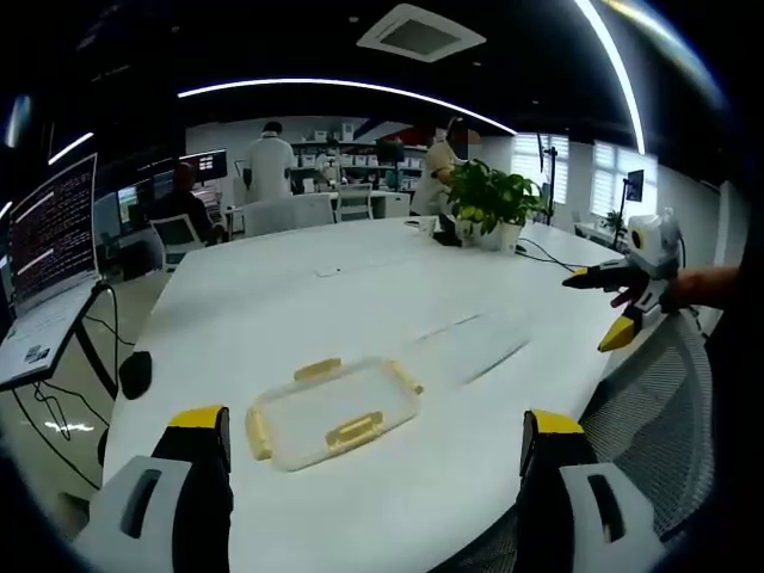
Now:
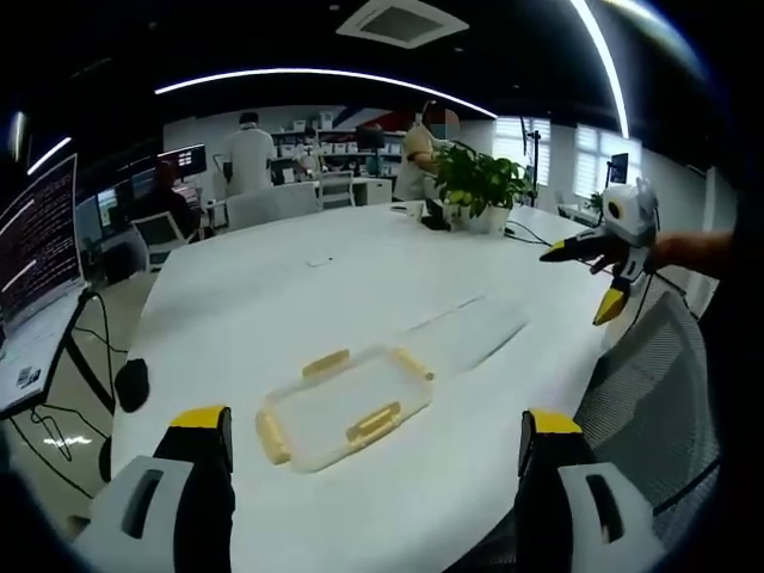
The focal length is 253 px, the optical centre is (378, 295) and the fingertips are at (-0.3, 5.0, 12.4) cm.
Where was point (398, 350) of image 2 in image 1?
[390, 362]
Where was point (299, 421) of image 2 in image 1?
[288, 422]
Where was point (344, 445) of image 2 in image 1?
[325, 448]
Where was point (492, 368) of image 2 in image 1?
[487, 384]
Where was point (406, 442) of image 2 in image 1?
[386, 451]
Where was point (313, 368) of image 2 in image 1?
[305, 372]
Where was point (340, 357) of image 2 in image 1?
[331, 365]
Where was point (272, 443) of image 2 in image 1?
[257, 440]
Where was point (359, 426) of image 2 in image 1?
[339, 431]
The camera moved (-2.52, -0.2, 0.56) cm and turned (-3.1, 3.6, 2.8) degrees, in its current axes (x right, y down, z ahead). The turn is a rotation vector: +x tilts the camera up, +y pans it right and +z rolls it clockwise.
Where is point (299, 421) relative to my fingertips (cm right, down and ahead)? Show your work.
Match in image 1: (288, 422)
Lens distortion: too large to triangulate
Estimated depth ~ 23.2 cm
Right of the camera ~ -8.2 cm
Down from the camera ~ 13.2 cm
From the fingertips = (right, down, depth) - fingertips = (-8.2, 13.2, 23.2) - (-0.3, 5.0, 12.4) = (-7.9, 8.2, 10.8) cm
Between the fingers? no
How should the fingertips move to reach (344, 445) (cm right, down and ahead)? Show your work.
Match in image 1: (325, 448)
Lens distortion: too large to triangulate
Estimated depth ~ 21.0 cm
Right of the camera ~ -3.2 cm
Down from the camera ~ 14.4 cm
From the fingertips = (right, down, depth) - fingertips = (-3.2, 14.4, 21.0) - (-0.3, 5.0, 12.4) = (-2.9, 9.4, 8.6) cm
Between the fingers? no
